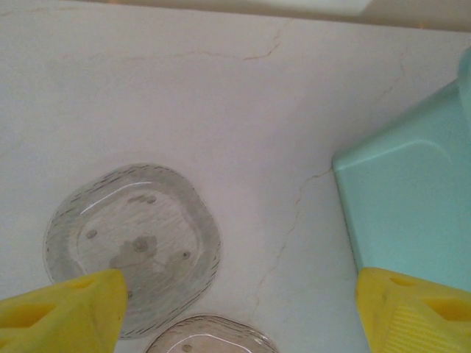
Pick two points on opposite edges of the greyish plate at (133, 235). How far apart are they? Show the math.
Actual size ≈ 15.3 cm
Opposite edges: (84, 185), (182, 311)
Apparent size = √((182 - 84)² + (311 - 185)²) = 160 px
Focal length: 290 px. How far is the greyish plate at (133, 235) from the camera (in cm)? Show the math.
Depth = focal length · actual size / apparent size = 290 · 15.3 / 160 = 27.7 cm
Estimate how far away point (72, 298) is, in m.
0.071
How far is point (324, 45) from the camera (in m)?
0.412
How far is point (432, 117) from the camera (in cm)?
22.6
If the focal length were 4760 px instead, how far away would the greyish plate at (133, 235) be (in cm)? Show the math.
Depth = focal length · actual size / apparent size = 4760 · 15.3 / 160 = 455.2 cm
